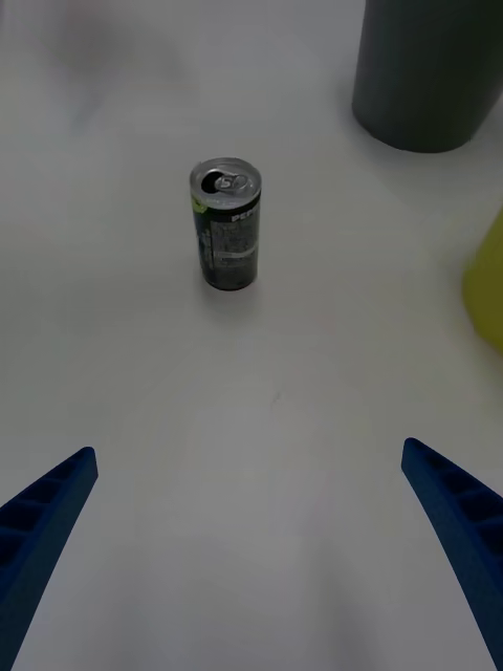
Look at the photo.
What's the real length of the can, longest dimension in metres? Roughly is fine.
Answer: 0.11 m.
Grasp planning: width of the can in metres? Roughly is fine.
Answer: 0.05 m.
